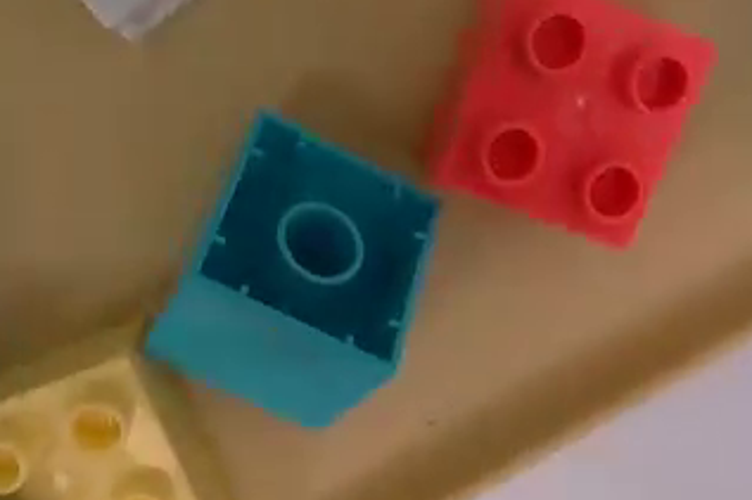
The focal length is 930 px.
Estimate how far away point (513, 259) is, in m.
0.158
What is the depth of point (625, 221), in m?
0.136
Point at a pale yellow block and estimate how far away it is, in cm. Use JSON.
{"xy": [96, 482], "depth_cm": 14.4}
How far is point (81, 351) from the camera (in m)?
0.149
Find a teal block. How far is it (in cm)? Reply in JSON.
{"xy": [297, 297], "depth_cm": 13.4}
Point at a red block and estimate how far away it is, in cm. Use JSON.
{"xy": [570, 107], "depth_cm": 13.3}
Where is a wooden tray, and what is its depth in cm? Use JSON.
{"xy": [530, 434], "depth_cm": 16.5}
